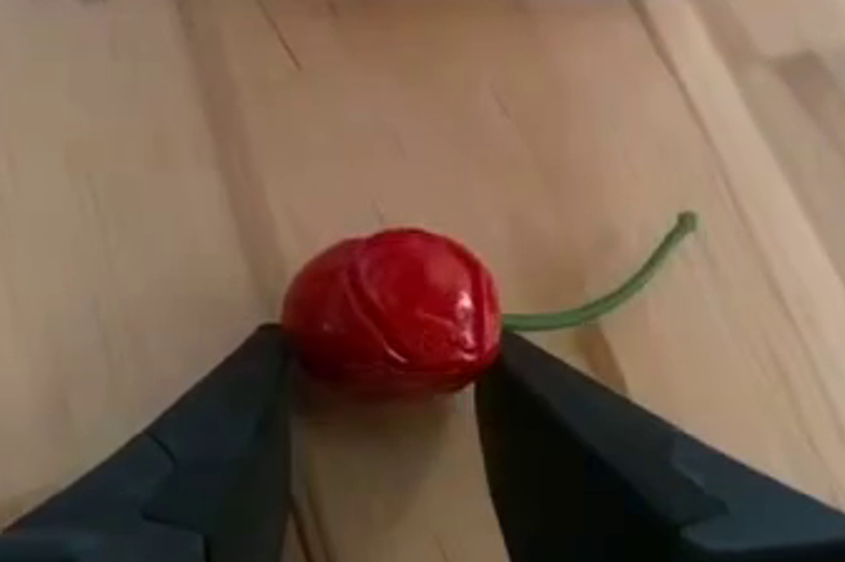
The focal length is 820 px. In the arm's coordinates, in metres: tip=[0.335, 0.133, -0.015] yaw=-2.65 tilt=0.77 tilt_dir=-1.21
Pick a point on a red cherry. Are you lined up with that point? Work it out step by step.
Red cherry: at (392, 304)
Spot straight below the gripper: (394, 366)
Gap right in the picture: about -0.004 m
Gap up in the picture: about 0.002 m
Picture right, in the arm's axes = (cos(yaw), sin(yaw)) = (cos(-2.65), sin(-2.65)) = (-0.882, -0.472)
Picture up, in the arm's axes = (-sin(yaw), cos(yaw)) = (0.472, -0.882)
Move = gap right * picture right + gap up * picture up = -0.004 * (-0.882, -0.472) + 0.002 * (0.472, -0.882) = (0.004, 0.000) m
New position = tip + move = (0.335, 0.133) + (0.004, 0.000) = (0.339, 0.133) m
Distance to move = sqrt(0.004^2 + 0.000^2) = 0.004 m
Lined up (within 0.02 m)? 0.004 < 0.02, so yes
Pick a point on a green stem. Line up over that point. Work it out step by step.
Green stem: at (608, 302)
Spot straight below the gripper: (394, 366)
Gap right in the picture: about 0.033 m
Gap up in the picture: about 0.012 m
Picture right, in the arm's axes = (cos(yaw), sin(yaw)) = (cos(-2.65), sin(-2.65)) = (-0.882, -0.472)
Picture up, in the arm's axes = (-sin(yaw), cos(yaw)) = (0.472, -0.882)
Move = gap right * picture right + gap up * picture up = 0.033 * (-0.882, -0.472) + 0.012 * (0.472, -0.882) = (-0.023, -0.026) m
New position = tip + move = (0.335, 0.133) + (-0.023, -0.026) = (0.312, 0.107) m
Distance to move = sqrt((-0.023)^2 + (-0.026)^2) = 0.035 m
Lined up before moving (within 0.02 m)? 0.035 >= 0.02, so no
